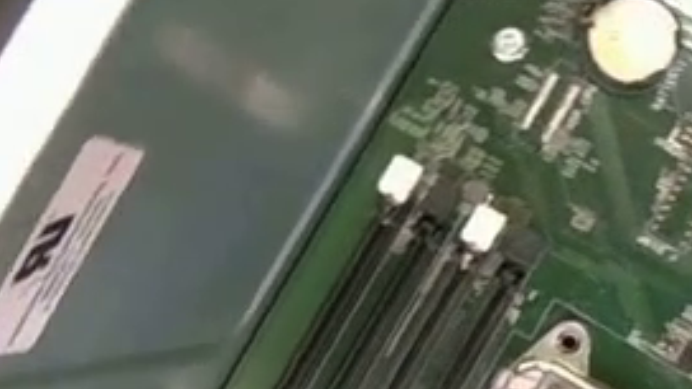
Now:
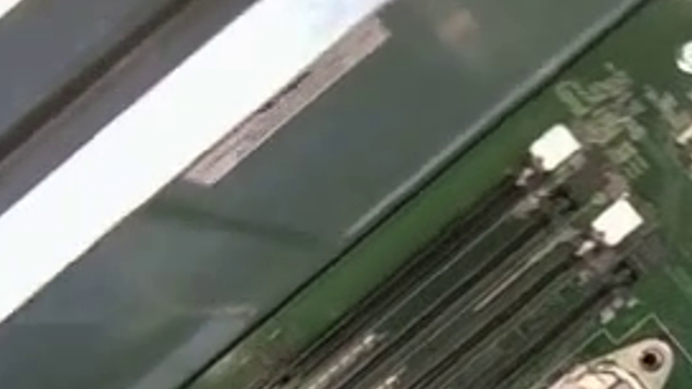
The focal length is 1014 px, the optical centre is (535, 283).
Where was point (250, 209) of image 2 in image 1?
[100, 349]
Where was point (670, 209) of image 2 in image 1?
[535, 196]
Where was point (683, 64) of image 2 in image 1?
[500, 55]
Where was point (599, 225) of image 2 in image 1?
[467, 236]
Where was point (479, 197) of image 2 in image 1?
[355, 246]
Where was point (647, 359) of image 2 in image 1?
[565, 343]
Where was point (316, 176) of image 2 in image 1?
[157, 294]
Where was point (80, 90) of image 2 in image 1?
out of view
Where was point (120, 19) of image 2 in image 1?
out of view
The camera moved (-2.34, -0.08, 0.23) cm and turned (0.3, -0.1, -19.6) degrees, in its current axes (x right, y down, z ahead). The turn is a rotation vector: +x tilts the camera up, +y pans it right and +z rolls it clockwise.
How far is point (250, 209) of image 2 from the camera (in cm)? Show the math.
Same point in image 1: (100, 349)
Lens distortion: small
Without the rotation = (100, 349) rotated by (-0.3, 0.1, 19.6) degrees = (104, 205)
Parallax in x = 104 - 250 = -146 px
Pixels from centre = 104 - 535 = -431 px
Depth = (focal length * move right - pixels from centre * move ahead) / parallax = (1014 * (-2.34) - (-431) * 0.23) / (-146) = (-2372.76 - (-99.13)) / (-146) = -2273.63 / (-146) = 15.6 cm
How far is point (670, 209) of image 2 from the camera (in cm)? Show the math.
Same point in image 1: (535, 196)
Lens distortion: small
Without the rotation = (535, 196) rotated by (-0.3, 0.1, 19.6) degrees = (565, 207)
Parallax in x = 565 - 670 = -105 px
Pixels from centre = 565 - 535 = 30 px
Depth = (focal length * move right - pixels from centre * move ahead) / parallax = (1014 * (-2.34) - 30 * 0.23) / (-105) = (-2372.76 - 6.9) / (-105) = -2379.66 / (-105) = 22.7 cm
